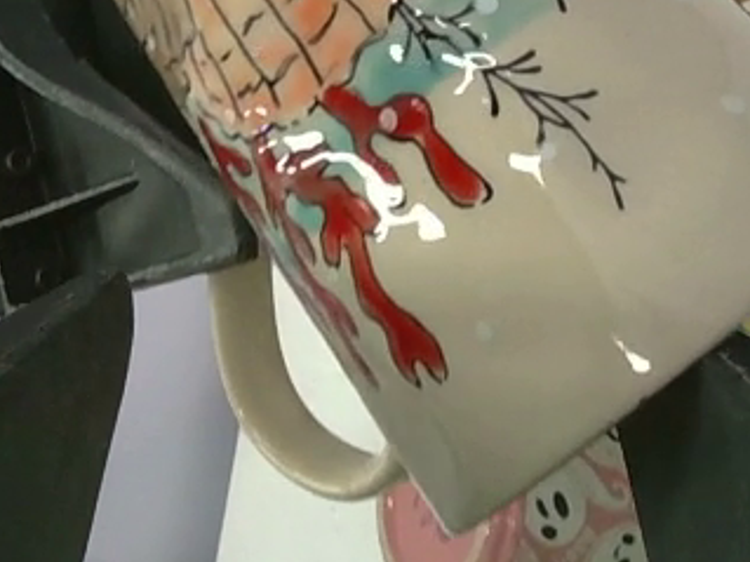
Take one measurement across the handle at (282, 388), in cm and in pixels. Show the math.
Actual span: about 5.8 cm
Endpoints: (209, 275), (356, 500)
Span in the image = sqrt((356 - 209)^2 + (500 - 275)^2) = 269 px
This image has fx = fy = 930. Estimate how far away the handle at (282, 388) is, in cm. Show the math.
Distance from the camera = focal length * actual span / span in the image = 930 * 5.8 / 269 = 20.1 cm
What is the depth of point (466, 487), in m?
0.117
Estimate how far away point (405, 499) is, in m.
0.342
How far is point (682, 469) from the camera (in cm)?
11.3
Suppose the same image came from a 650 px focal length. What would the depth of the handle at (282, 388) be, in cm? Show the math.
Distance from the camera = focal length * actual span / span in the image = 650 * 5.8 / 269 = 14.0 cm
